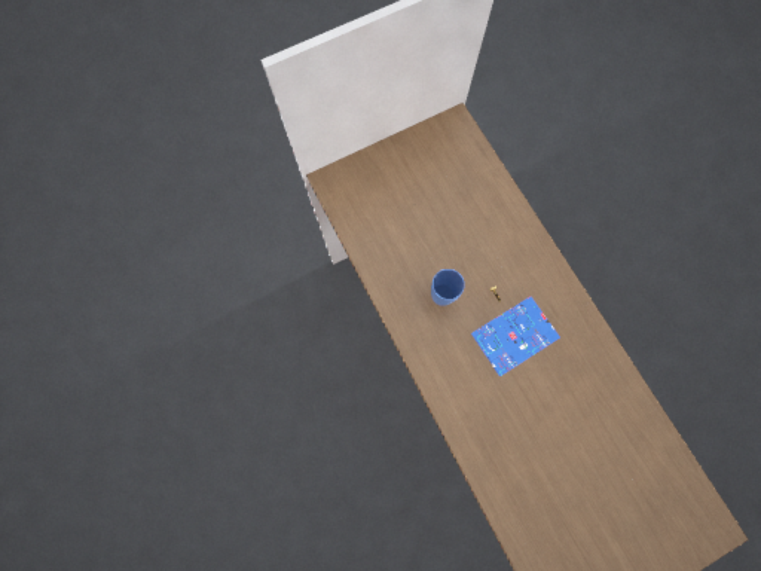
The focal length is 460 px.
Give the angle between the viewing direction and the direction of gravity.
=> 15 deg
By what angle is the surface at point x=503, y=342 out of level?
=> 0 deg
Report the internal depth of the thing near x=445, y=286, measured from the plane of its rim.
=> 0.111 m
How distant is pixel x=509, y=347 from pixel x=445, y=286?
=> 0.227 m
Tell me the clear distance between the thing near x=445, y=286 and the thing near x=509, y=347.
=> 0.094 m
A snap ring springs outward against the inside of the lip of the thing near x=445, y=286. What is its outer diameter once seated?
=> 0.074 m
